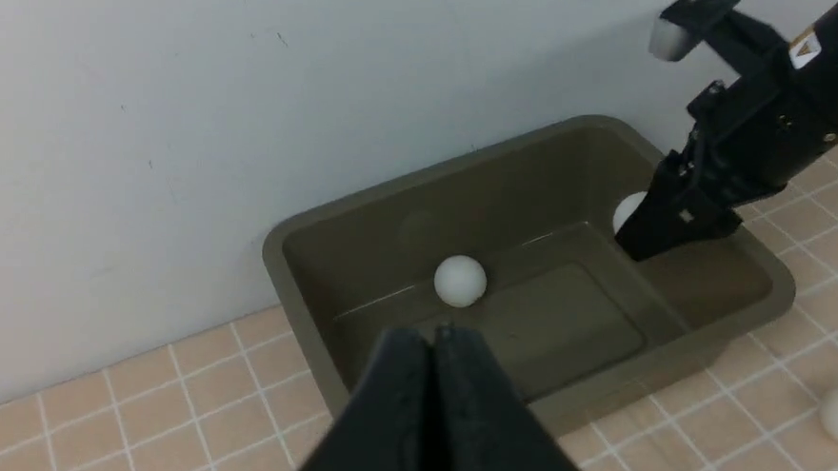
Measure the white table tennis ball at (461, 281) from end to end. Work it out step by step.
Physical size ≈ 4.0 cm
Edges: (434, 281), (486, 281)
Size in the image = 486 − 434 = 52 px
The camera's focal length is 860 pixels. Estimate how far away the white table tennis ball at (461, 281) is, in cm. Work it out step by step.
Depth = focal length × physical size ÷ size in the image = 860 × 4.0 ÷ 52 = 66.2 cm
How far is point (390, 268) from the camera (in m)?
0.663
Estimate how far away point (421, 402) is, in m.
0.094
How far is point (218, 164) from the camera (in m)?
0.577
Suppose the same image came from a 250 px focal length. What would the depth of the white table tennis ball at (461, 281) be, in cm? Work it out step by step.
Depth = focal length × physical size ÷ size in the image = 250 × 4.0 ÷ 52 = 19.2 cm
